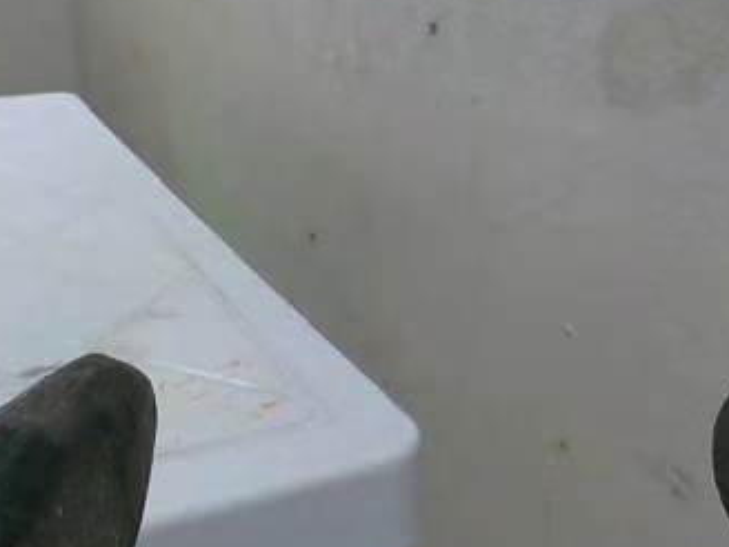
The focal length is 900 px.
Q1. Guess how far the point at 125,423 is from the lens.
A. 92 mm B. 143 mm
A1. A. 92 mm

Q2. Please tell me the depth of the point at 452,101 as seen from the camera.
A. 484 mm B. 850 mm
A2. A. 484 mm

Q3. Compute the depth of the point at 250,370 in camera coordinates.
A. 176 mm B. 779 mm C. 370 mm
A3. C. 370 mm

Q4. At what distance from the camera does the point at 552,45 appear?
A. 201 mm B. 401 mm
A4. B. 401 mm

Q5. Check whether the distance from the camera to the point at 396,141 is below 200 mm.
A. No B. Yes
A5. A. No

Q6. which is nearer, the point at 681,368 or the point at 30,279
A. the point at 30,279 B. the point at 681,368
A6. B. the point at 681,368

